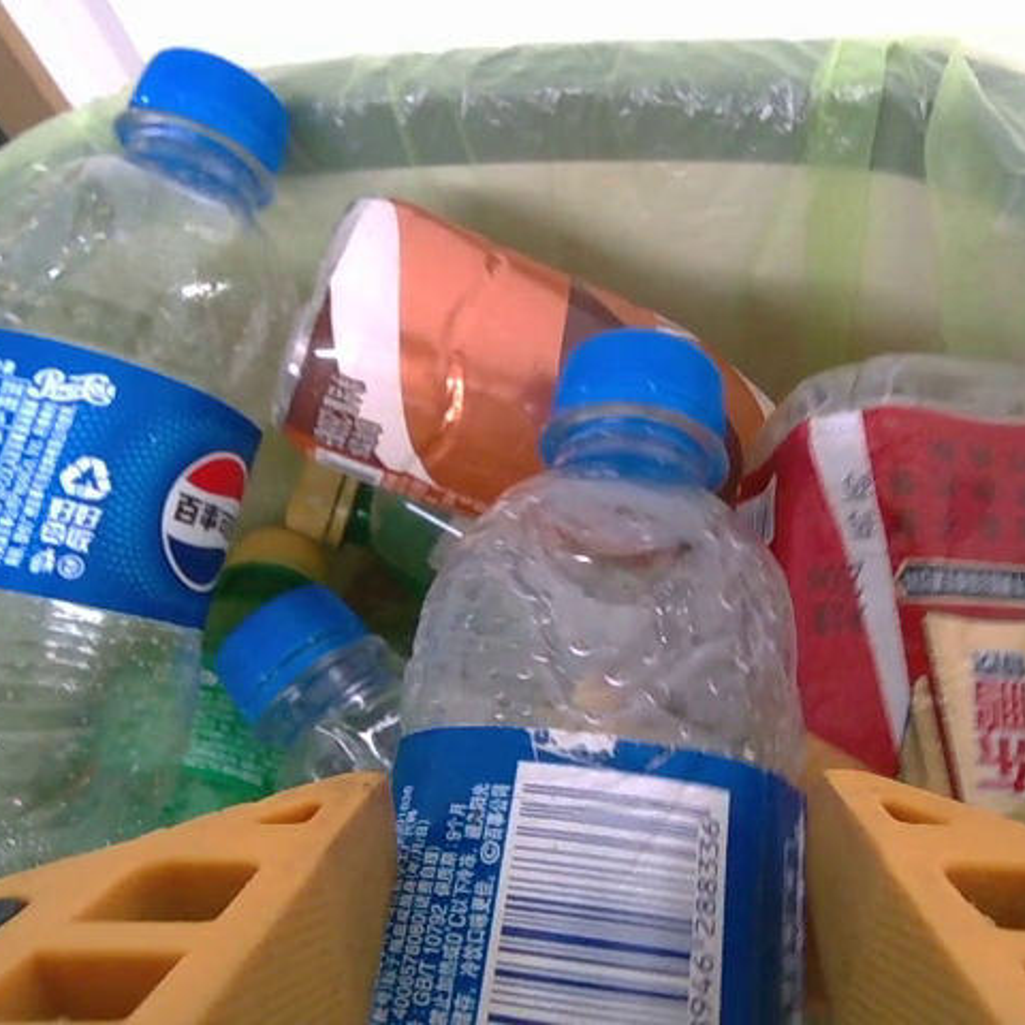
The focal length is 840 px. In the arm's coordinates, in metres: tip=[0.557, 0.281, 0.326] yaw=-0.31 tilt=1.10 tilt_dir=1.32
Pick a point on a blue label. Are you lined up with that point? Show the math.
Blue label: at (603, 876)
Where the gripper would land, going straight down: (603, 810)
Error right in the picture ~ 0.001 m
Error up in the picture ~ -0.008 m
Picture right, in the arm's axes = (cos(yaw), sin(yaw)) = (cos(-0.31), sin(-0.31)) = (0.952, -0.305)
Picture up, in the arm's axes = (-sin(yaw), cos(yaw)) = (0.305, 0.952)
Move = error right * picture right + error up * picture up = 0.001 * (0.952, -0.305) + (-0.008) * (0.305, 0.952) = (-0.001, -0.008) m
New position = tip + move = (0.557, 0.281) + (-0.001, -0.008) = (0.556, 0.273) m
Length of the move = sqrt((-0.001)**2 + (-0.008)**2) = 0.008 m
Lined up (within 0.02 m)? 0.008 < 0.02, so yes
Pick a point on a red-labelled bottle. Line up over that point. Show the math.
Red-labelled bottle: at (944, 577)
Where the gripper would land, going straight down: (603, 810)
Error right in the picture ~ 0.047 m
Error up in the picture ~ 0.035 m
Picture right, in the arm's axes = (cos(yaw), sin(yaw)) = (cos(-0.31), sin(-0.31)) = (0.952, -0.305)
Picture up, in the arm's axes = (-sin(yaw), cos(yaw)) = (0.305, 0.952)
Move = error right * picture right + error up * picture up = 0.047 * (0.952, -0.305) + 0.035 * (0.305, 0.952) = (0.055, 0.019) m
New position = tip + move = (0.557, 0.281) + (0.055, 0.019) = (0.612, 0.300) m
Length of the move = sqrt(0.055**2 + 0.019**2) = 0.058 m
Lined up before moving (within 0.02 m)? 0.058 >= 0.02, so no
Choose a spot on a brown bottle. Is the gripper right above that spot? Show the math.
Brown bottle: at (477, 353)
Where the gripper would land, going straight down: (603, 810)
Error right in the picture ~ -0.025 m
Error up in the picture ~ 0.085 m
Picture right, in the arm's axes = (cos(yaw), sin(yaw)) = (cos(-0.31), sin(-0.31)) = (0.952, -0.305)
Picture up, in the arm's axes = (-sin(yaw), cos(yaw)) = (0.305, 0.952)
Move = error right * picture right + error up * picture up = -0.025 * (0.952, -0.305) + 0.085 * (0.305, 0.952) = (0.002, 0.089) m
New position = tip + move = (0.557, 0.281) + (0.002, 0.089) = (0.559, 0.370) m
Length of the move = sqrt(0.002**2 + 0.089**2) = 0.089 m
Lined up (within 0.02 m)? 0.089 >= 0.02, so no
